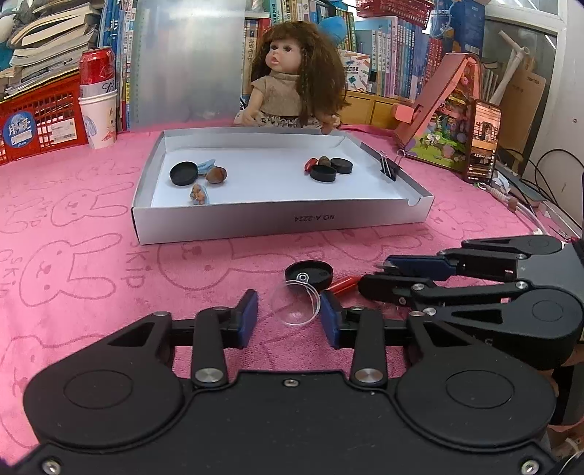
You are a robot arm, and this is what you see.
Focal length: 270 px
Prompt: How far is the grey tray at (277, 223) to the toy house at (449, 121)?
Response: approx. 17.6 inches

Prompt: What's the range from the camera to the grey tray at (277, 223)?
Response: approx. 9.1 inches

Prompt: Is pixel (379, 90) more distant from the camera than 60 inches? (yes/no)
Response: no

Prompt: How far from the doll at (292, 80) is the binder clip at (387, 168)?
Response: approx. 9.5 inches

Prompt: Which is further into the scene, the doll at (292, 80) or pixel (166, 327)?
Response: the doll at (292, 80)

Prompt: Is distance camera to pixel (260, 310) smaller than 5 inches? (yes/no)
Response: no

